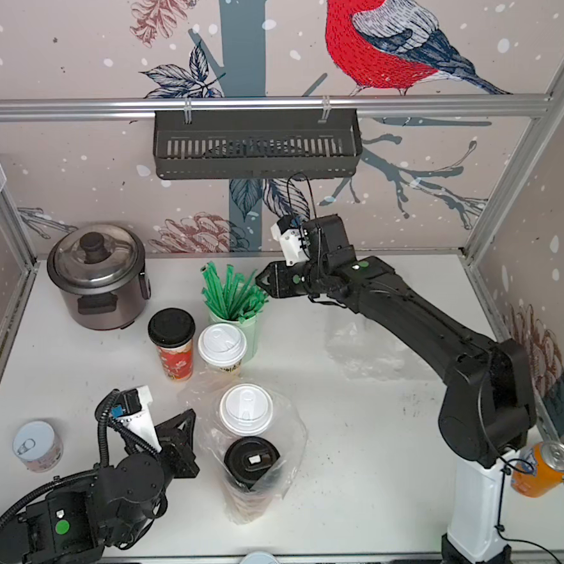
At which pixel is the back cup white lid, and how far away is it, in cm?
(244, 409), 75.9 cm
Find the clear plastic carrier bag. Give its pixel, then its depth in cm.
(255, 435), 74.6 cm
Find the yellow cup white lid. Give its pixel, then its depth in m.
(222, 348), 0.836 m
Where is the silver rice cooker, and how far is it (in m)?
(100, 280), 0.934 m
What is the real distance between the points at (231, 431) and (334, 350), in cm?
37.3
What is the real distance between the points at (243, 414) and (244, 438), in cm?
3.8
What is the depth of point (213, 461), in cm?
69.7
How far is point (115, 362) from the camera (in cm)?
104.4
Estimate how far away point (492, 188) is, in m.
1.12
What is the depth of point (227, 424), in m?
0.76
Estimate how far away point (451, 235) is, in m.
1.22
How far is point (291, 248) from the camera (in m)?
0.84
